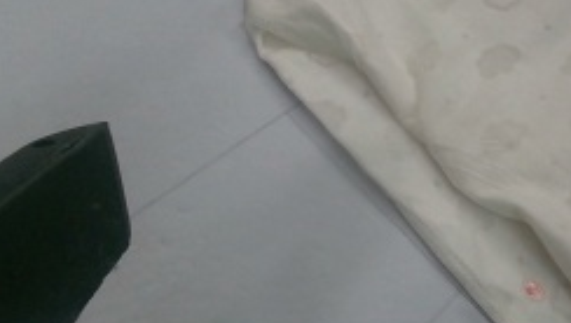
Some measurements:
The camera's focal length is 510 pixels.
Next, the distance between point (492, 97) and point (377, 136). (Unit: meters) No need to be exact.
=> 0.05 meters
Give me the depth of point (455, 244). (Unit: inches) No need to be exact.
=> 7 inches
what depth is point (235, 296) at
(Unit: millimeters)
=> 163 millimeters
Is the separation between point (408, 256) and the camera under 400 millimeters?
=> Yes
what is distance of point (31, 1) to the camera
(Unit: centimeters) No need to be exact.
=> 21 centimeters
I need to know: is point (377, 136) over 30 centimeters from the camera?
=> No
